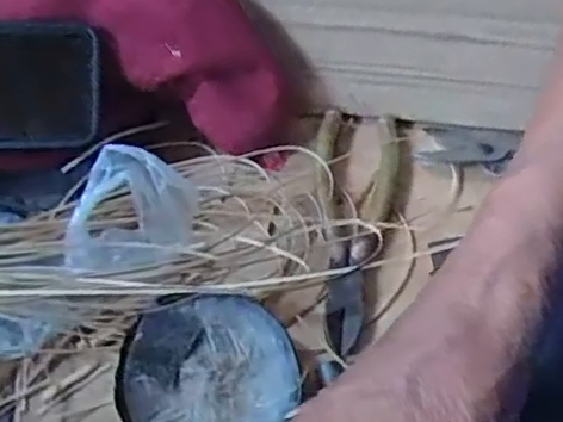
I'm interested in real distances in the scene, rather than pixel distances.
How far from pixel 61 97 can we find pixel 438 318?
0.301 meters

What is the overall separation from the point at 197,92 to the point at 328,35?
0.304 feet

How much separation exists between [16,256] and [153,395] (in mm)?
109

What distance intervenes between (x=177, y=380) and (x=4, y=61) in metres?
0.208

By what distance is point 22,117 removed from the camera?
17.66 inches

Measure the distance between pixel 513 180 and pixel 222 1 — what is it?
25.3cm

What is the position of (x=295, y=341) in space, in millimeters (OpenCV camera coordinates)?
(8, 74, 427)

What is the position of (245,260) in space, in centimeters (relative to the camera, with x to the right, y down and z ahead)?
(-2.1, 2.8, 42.6)

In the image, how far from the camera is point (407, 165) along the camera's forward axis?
0.490 meters

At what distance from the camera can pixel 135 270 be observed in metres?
0.419

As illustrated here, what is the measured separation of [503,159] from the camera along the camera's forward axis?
0.484 meters

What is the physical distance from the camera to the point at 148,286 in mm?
420

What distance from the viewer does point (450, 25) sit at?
46.9 centimetres

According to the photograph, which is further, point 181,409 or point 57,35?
point 57,35

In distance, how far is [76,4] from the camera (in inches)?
17.50

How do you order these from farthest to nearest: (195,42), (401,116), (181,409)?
1. (401,116)
2. (195,42)
3. (181,409)

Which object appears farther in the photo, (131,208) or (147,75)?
(147,75)

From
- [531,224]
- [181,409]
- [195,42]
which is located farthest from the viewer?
[195,42]

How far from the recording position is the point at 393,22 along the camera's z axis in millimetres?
473

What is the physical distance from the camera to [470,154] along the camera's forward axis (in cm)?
48.8

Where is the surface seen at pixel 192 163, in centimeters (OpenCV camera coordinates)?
(-5.4, -2.9, 45.7)

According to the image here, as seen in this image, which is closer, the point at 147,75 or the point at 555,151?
the point at 555,151

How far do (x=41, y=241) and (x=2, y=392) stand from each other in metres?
0.086
